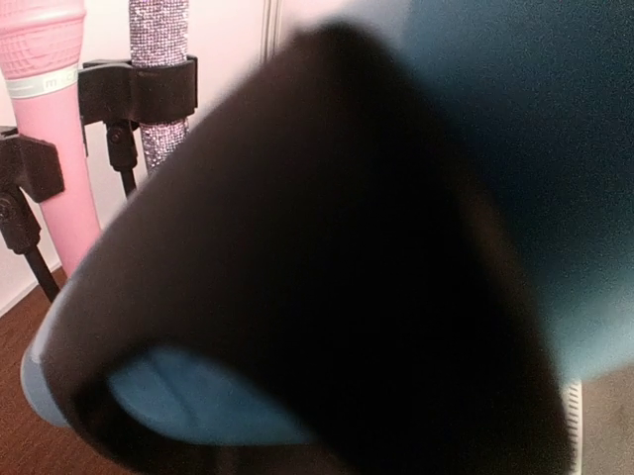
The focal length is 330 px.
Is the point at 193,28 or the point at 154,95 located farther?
the point at 193,28

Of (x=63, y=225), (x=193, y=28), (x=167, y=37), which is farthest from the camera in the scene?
(x=193, y=28)

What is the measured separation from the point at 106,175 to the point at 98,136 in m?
0.078

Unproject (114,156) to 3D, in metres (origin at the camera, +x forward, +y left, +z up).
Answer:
(0.217, 0.164, 0.070)

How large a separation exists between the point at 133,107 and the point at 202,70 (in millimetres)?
535

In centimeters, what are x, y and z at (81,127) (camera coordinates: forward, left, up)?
(12.9, 12.2, 6.0)

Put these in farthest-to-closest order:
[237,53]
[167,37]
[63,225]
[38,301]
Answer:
[237,53] > [38,301] > [167,37] > [63,225]

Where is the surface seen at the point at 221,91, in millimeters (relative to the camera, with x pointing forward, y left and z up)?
(699, 246, 366)

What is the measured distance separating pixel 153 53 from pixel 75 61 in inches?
2.88

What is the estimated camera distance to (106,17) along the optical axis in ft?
1.190

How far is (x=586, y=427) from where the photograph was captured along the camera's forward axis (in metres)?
0.329

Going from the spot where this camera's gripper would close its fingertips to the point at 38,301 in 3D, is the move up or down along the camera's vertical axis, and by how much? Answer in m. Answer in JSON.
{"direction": "down", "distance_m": 0.030}

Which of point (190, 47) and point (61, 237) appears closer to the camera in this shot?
point (61, 237)

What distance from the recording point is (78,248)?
154mm

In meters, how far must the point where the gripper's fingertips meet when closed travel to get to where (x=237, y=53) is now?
0.813

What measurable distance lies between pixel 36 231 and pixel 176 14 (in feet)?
0.524

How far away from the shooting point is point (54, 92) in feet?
0.328

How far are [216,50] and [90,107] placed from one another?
56.3 cm

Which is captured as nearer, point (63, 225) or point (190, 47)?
point (63, 225)

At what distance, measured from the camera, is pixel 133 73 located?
0.170 m

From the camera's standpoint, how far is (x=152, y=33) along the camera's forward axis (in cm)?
15.7

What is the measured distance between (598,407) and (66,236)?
2.124 ft

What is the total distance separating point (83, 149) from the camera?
0.135 meters

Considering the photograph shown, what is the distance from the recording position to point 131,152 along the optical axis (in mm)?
223

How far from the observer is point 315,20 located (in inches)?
26.83

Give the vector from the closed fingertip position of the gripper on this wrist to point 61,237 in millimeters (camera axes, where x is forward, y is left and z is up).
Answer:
(51, 146, 59)
